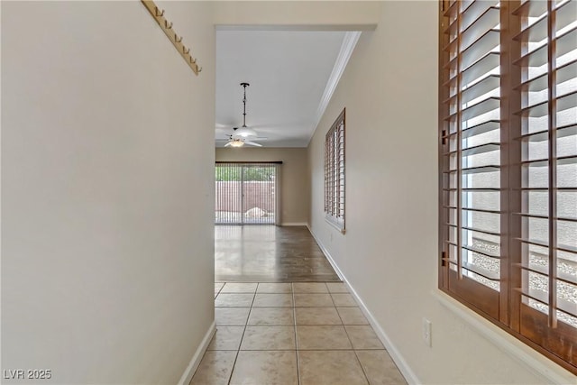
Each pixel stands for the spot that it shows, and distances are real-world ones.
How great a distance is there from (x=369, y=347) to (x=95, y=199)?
2.00m

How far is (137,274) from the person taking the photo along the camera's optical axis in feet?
3.58

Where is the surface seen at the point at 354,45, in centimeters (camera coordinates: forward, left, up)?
(291, -68, 150)

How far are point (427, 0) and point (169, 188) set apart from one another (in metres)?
1.65

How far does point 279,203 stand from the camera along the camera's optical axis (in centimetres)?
966

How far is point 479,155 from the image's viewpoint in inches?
44.5

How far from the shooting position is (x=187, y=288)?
1673 mm

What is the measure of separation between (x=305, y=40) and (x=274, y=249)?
3813mm

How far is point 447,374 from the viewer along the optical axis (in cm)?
129

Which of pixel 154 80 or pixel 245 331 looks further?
pixel 245 331

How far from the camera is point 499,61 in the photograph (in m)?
0.98

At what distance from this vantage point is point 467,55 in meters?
1.14

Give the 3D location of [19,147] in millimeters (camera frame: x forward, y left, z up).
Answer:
(630, 596, 100)

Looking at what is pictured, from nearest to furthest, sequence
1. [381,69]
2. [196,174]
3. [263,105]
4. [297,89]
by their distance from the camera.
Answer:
[196,174], [381,69], [297,89], [263,105]

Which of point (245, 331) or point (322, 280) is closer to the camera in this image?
point (245, 331)

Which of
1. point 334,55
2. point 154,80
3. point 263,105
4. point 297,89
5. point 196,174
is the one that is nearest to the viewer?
point 154,80

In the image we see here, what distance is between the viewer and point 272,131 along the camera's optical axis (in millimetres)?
7488

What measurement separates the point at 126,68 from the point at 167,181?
0.53 metres

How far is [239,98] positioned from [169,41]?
362 cm

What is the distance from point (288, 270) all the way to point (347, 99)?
95.5 inches

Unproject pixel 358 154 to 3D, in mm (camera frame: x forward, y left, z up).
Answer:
(2912, -715, 387)

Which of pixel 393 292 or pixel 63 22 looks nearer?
pixel 63 22

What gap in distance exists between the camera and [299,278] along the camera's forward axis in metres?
3.70
